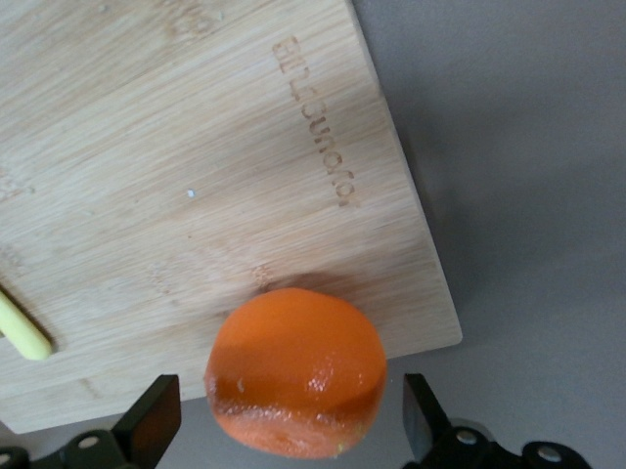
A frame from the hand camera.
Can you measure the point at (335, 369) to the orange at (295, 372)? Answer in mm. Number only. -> 14
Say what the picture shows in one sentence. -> An orange sits at the edge of a light wooden board on a grey surface, between two black gripper fingers, with a pale yellow rounded object at the left.
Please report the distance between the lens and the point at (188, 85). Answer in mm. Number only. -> 148
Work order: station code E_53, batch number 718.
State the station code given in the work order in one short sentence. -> The station code is E_53.
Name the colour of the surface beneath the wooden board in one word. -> Grey
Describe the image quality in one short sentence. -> The picture is slightly soft and grainy, but the main objects are clear.
